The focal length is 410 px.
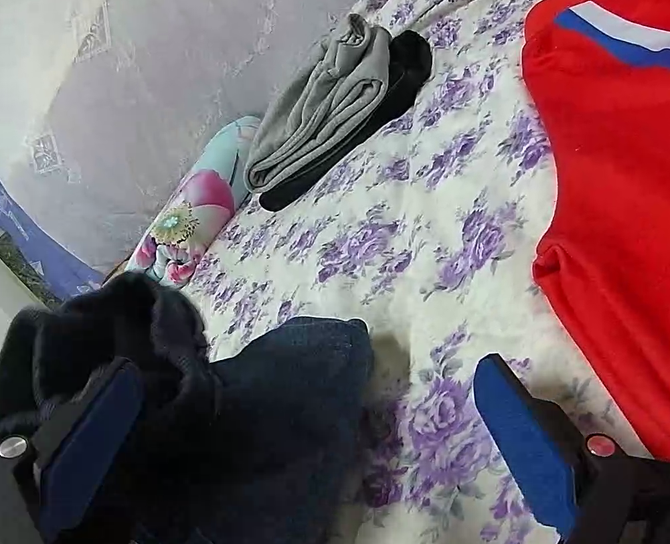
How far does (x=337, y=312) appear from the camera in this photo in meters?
0.244

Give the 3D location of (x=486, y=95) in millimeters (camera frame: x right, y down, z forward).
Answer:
(117, -131, 276)

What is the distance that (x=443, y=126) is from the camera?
30.8 cm

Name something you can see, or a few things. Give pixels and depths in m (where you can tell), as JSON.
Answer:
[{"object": "purple floral sheet", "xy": [442, 257], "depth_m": 0.206}, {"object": "rolled floral blanket", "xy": [187, 217], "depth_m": 0.672}, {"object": "pants", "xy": [281, 431], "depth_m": 0.157}, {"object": "dark cuffs", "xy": [107, 331]}]

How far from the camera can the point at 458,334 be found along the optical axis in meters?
0.163

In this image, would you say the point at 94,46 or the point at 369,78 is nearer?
the point at 369,78

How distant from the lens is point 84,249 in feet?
4.177

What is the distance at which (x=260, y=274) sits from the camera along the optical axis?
1.404 feet

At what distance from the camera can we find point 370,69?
414 millimetres

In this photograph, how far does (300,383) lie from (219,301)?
334 millimetres

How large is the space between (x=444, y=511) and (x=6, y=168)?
160.4cm

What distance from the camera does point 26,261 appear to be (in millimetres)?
1614

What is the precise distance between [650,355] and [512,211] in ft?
0.362

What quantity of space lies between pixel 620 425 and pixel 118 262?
4.788 ft

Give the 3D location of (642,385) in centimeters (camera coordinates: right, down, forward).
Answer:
(7.8, 3.0, 8.0)

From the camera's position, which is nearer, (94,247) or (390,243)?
(390,243)

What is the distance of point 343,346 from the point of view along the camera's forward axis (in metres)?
0.182

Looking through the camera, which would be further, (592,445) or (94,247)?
(94,247)
